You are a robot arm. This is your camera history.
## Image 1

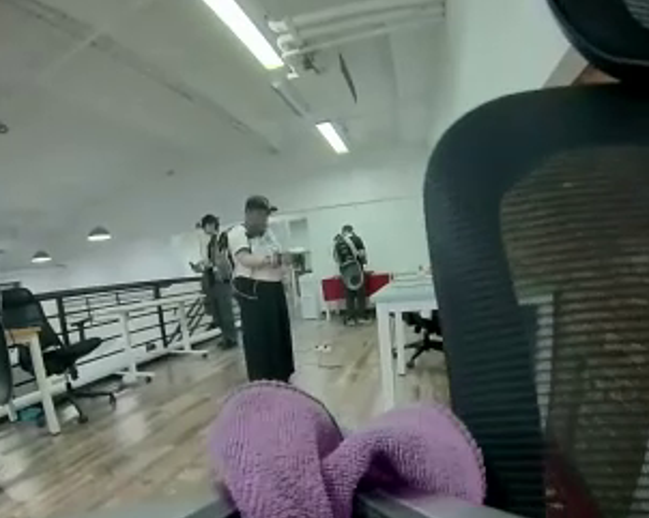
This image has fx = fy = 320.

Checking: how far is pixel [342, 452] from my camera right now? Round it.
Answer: Pixel [342, 452] sits about 8 cm away.
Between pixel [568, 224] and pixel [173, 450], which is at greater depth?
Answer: I think pixel [173, 450].
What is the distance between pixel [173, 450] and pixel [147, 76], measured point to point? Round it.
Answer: They're about 360 cm apart.
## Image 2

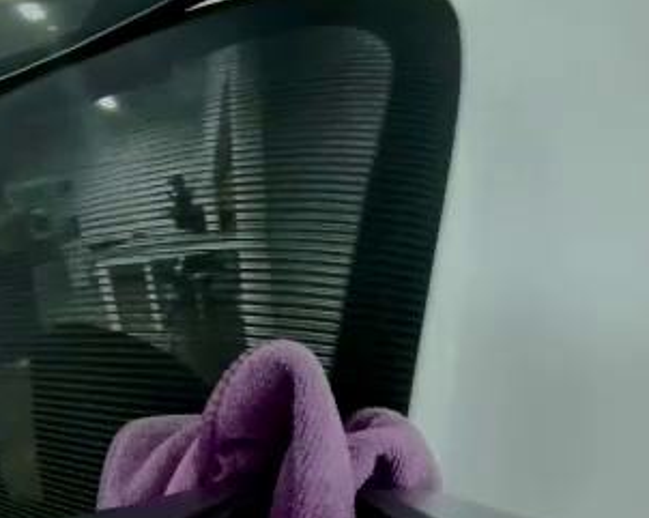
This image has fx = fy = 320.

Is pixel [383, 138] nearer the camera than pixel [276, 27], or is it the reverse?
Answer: Pixel [383, 138], by the look of it.
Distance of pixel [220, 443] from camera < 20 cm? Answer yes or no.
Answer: Yes.
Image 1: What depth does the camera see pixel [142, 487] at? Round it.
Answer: Somewhere near 116 cm.
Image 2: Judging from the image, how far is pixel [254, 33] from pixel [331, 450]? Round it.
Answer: About 26 cm.
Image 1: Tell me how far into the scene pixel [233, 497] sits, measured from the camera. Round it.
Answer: It's 7 cm away.
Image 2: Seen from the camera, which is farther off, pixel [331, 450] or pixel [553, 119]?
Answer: Pixel [553, 119] is further.
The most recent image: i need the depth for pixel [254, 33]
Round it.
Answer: 21 cm, roughly.
